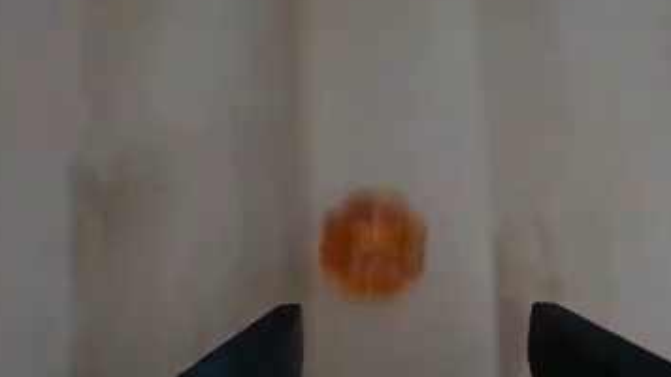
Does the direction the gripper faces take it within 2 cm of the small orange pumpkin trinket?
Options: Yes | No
Yes
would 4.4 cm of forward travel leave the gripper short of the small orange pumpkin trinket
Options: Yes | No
No
